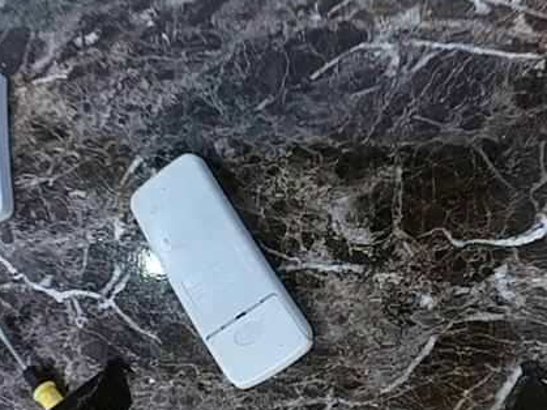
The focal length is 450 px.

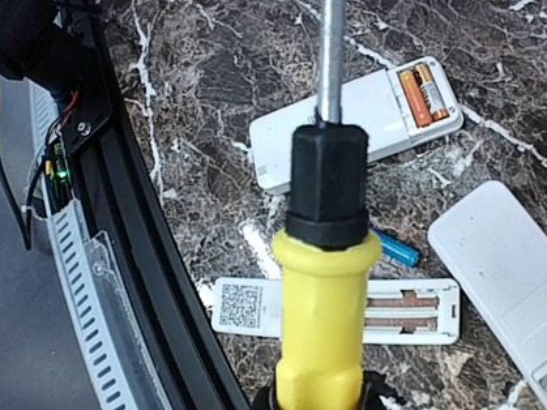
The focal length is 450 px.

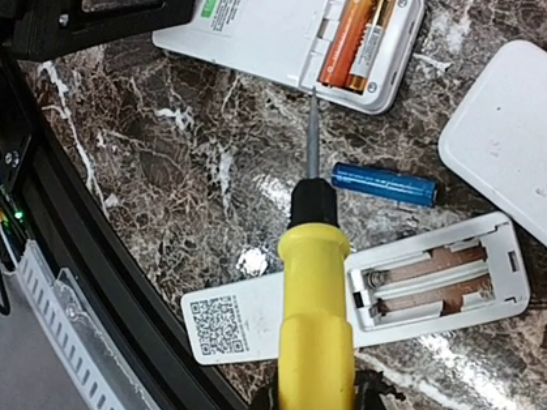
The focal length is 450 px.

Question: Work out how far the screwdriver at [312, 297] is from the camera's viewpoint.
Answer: 10.0 centimetres.

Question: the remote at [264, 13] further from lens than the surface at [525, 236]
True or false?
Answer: True.

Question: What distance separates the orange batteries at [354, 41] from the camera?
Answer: 16.4 centimetres.

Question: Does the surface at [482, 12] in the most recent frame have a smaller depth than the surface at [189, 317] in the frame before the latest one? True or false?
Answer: True.

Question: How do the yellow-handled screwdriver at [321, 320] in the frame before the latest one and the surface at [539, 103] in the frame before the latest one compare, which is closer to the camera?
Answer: The yellow-handled screwdriver at [321, 320] in the frame before the latest one.

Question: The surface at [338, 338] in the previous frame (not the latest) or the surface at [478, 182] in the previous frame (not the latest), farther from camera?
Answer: The surface at [478, 182] in the previous frame (not the latest).

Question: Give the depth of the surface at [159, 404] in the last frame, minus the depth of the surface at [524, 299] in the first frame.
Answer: 3.5 centimetres.

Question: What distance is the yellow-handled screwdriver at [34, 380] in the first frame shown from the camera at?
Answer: 26.9 centimetres.

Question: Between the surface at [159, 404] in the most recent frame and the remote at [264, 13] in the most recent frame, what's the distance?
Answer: 22.2 centimetres.

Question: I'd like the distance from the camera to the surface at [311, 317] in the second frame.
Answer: 7.4 centimetres.

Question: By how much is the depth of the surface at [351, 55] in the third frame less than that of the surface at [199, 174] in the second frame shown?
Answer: 17.3 centimetres.

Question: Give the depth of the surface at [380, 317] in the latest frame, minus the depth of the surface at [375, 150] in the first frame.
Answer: -9.2 centimetres.

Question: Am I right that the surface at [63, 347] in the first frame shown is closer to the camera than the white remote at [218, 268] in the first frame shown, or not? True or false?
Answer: False.

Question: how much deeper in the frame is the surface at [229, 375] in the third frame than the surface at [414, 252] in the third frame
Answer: 7.1 centimetres.

